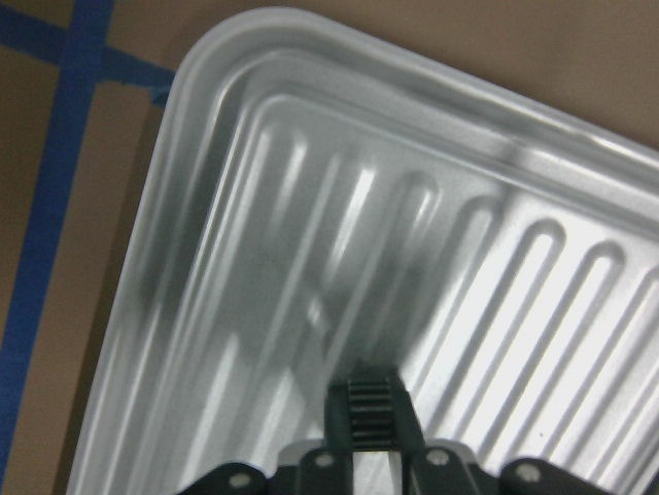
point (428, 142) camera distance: 13.5 centimeters
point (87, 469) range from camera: 15.7 centimeters
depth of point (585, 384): 15.5 centimeters
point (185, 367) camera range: 15.3 centimeters
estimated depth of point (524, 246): 14.3 centimeters
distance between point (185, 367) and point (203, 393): 1.1 centimeters
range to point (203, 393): 15.6 centimeters
